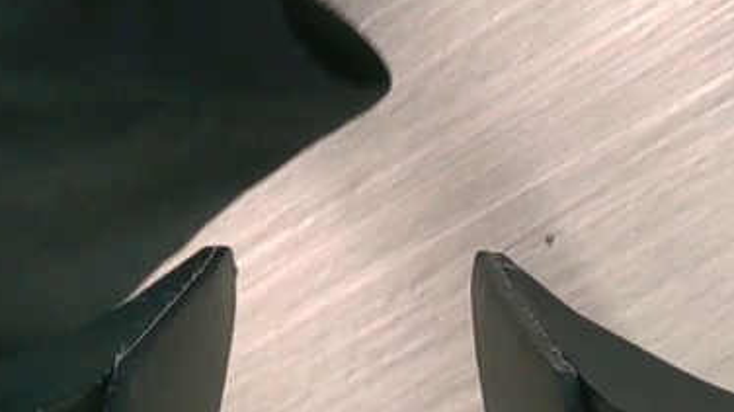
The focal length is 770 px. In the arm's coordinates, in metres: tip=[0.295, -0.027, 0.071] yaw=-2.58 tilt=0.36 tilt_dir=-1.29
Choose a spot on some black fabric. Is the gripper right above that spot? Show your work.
Black fabric: pixel (20, 53)
Spot straight below the gripper: (331, 134)
Offset right in the image ≈ -0.070 m
Offset up in the image ≈ 0.029 m
Image right, in the arm's axes = (cos(yaw), sin(yaw)) = (cos(-2.58), sin(-2.58)) = (-0.846, -0.533)
Image up, in the arm's axes = (-sin(yaw), cos(yaw)) = (0.533, -0.846)
Move = offset right × image right + offset up × image up = -0.070 × (-0.846, -0.533) + 0.029 × (0.533, -0.846) = (0.075, 0.013) m
Goal = tip + move = (0.295, -0.027) + (0.075, 0.013) = (0.370, -0.014) m
Length of the move = √(0.075² + 0.013²) = 0.076 m
Lined up (within 0.02 m)? 0.076 ≥ 0.02, so no
